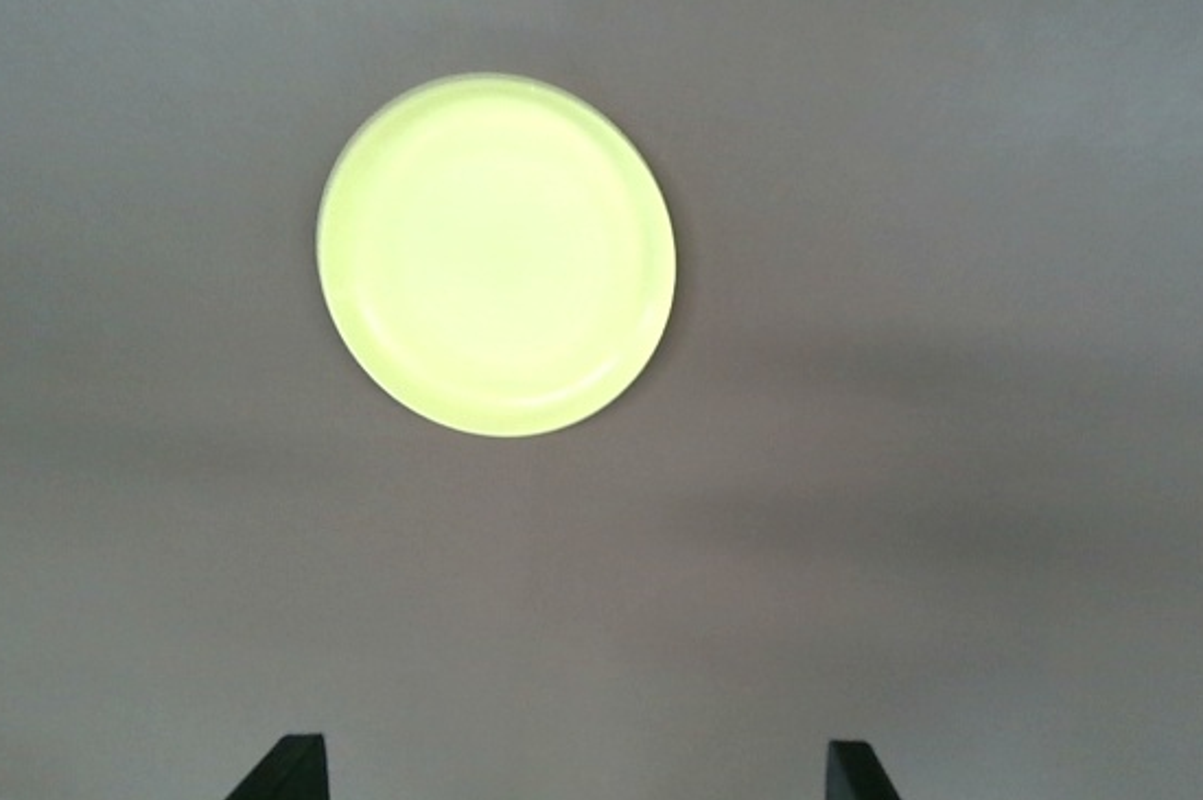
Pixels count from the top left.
- width of the yellow plate: 0.188 meters
